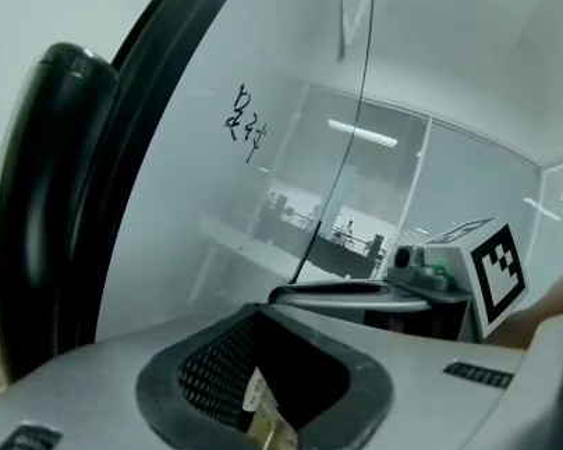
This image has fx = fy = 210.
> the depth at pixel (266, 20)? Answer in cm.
Roughly 8.1 centimetres.
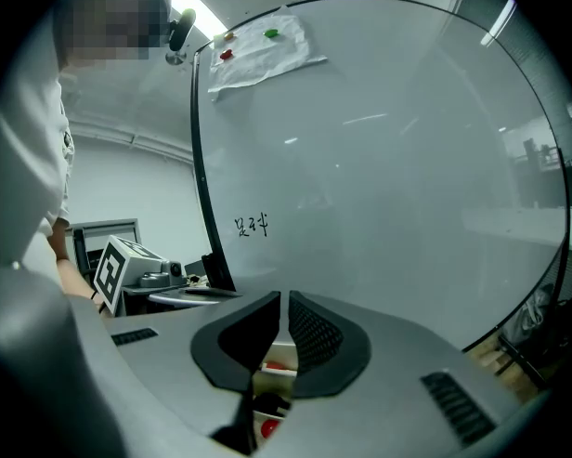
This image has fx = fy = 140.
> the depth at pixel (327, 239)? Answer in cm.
Roughly 15.5 centimetres.
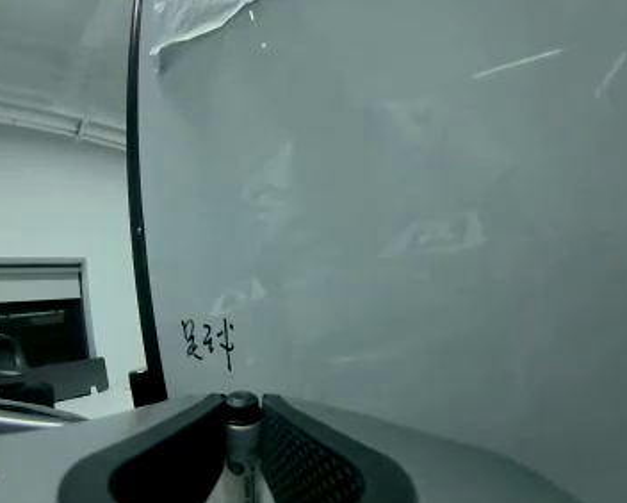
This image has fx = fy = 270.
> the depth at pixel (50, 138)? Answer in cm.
Roughly 150.2 centimetres.
